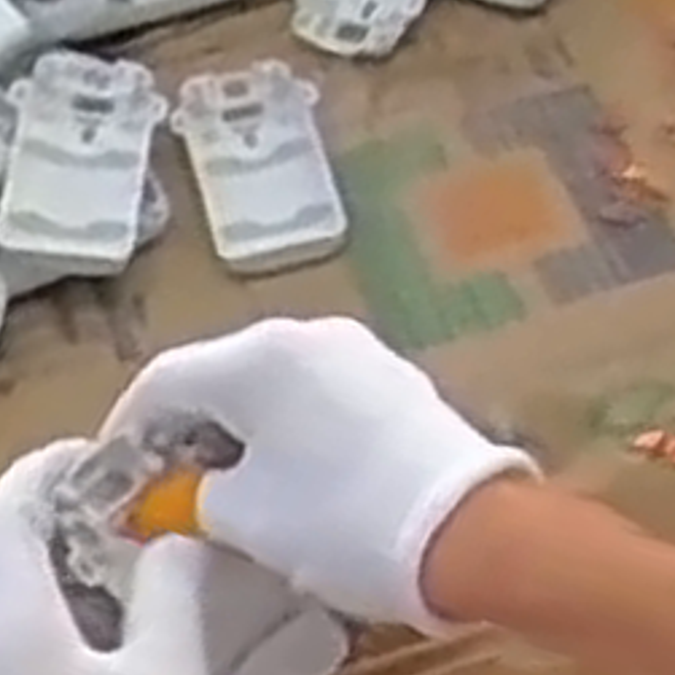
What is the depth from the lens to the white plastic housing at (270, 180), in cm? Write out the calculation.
Edge pixels: (238, 69), (285, 270)
Physical size parallel to the image plane ≈ 7.4 cm
Apparent size = sqrt((285 - 238)^2 + (270 - 69)^2) = 206 px
Focal length ≈ 2040 px
Depth = focal length * physical size / apparent size = 2040 * 7.4 / 206 = 73.3 cm
